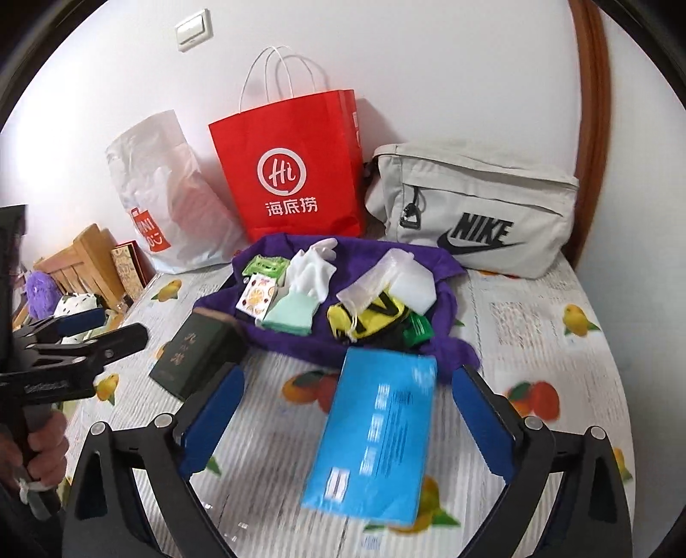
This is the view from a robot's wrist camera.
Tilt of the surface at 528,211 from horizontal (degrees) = 61
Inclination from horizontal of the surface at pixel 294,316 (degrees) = 8
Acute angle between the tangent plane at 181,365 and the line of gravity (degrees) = 88
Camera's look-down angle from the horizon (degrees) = 40
